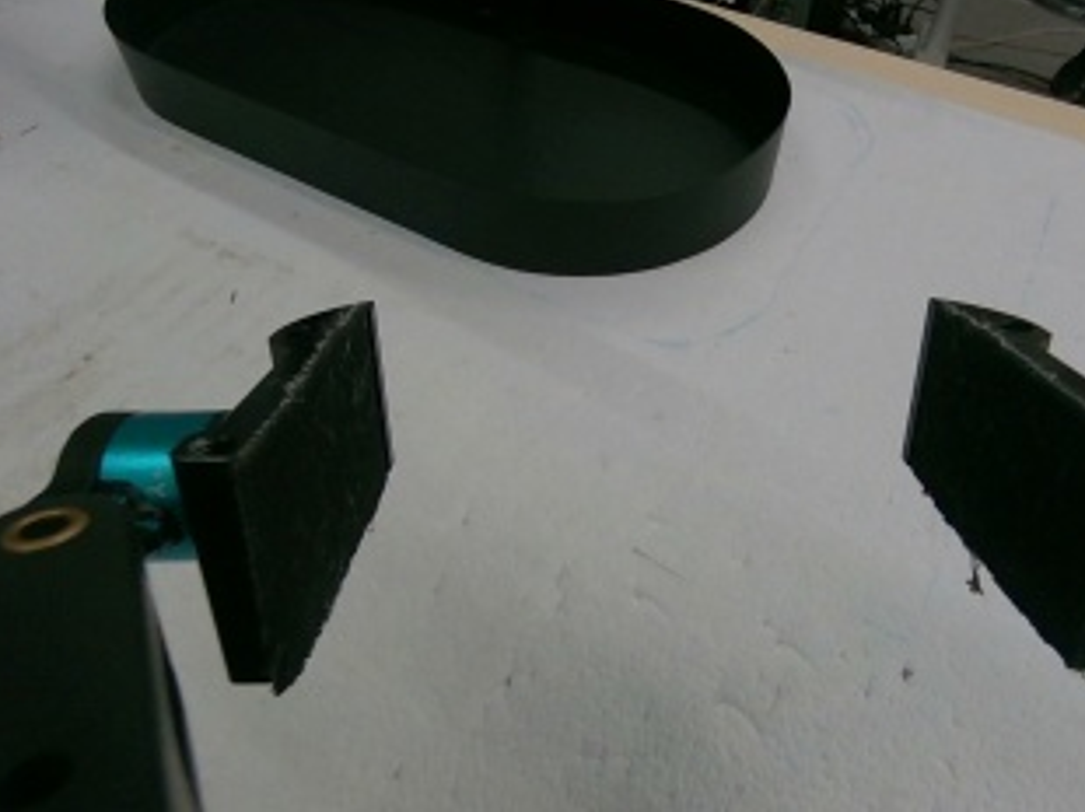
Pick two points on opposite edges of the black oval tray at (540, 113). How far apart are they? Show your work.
True size: about 23.6 cm
Edges: (173, 122), (782, 122)
Size in pixels = 782 - 173 = 609 px
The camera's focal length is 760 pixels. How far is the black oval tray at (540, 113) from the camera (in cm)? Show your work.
Depth = focal length * true size / size in pixels = 760 * 23.6 / 609 = 29.5 cm
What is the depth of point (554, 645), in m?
0.166
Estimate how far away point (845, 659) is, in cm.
16.7
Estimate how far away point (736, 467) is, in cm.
20.0
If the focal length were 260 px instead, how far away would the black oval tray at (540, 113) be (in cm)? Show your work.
Depth = focal length * true size / size in pixels = 260 * 23.6 / 609 = 10.1 cm
